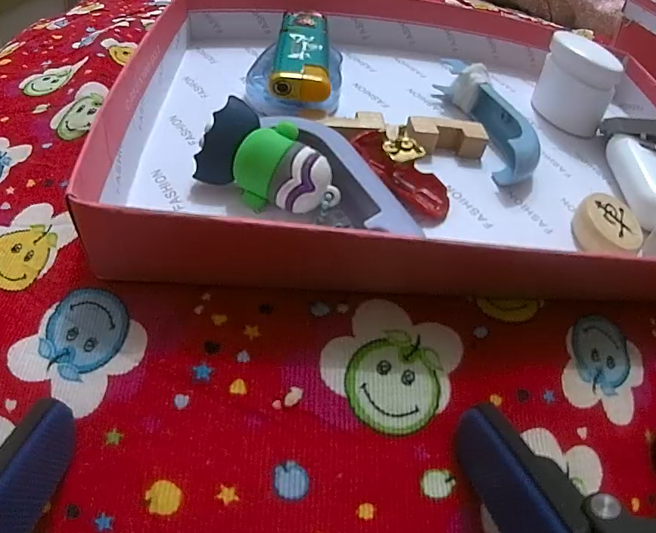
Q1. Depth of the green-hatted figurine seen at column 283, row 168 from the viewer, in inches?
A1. 5.5 in

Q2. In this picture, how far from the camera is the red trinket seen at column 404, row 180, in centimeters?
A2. 15.9 cm

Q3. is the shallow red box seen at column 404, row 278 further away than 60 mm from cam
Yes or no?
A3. Yes

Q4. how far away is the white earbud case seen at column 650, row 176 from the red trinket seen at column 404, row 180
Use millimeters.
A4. 119 mm

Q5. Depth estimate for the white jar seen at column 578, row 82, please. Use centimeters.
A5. 19.1 cm

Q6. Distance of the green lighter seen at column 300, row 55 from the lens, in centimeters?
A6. 17.5 cm

